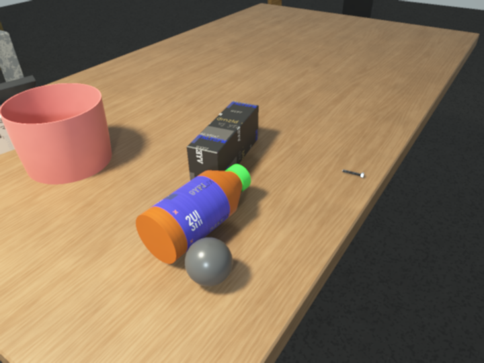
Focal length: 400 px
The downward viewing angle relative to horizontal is 36°.
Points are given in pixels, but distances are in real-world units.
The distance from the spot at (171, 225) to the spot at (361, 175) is 25.3 centimetres.
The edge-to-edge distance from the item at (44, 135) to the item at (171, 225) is 14.4 centimetres.
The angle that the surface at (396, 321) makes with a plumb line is 90°.
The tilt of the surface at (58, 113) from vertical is 2°.
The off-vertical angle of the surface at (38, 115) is 2°.
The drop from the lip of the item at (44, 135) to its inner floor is 8.0 centimetres.
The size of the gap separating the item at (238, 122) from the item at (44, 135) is 11.8 centimetres.
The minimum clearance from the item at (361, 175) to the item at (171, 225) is 12.8 centimetres.
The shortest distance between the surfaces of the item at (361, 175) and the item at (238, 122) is 12.8 centimetres.
